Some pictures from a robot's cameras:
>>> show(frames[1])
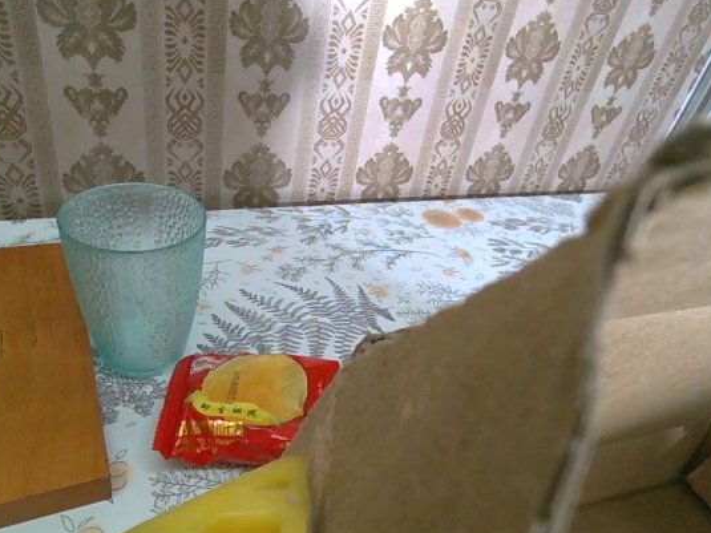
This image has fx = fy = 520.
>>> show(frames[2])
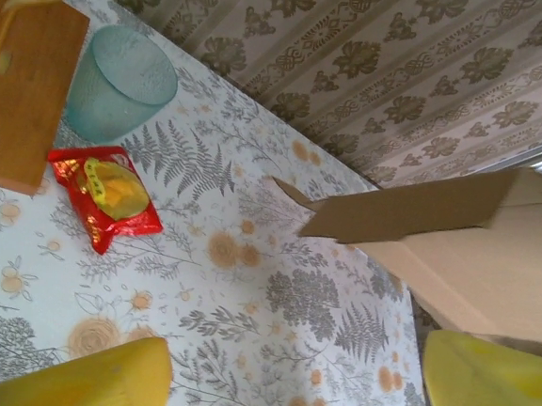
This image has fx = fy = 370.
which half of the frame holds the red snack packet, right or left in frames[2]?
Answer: left
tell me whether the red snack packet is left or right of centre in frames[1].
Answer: left
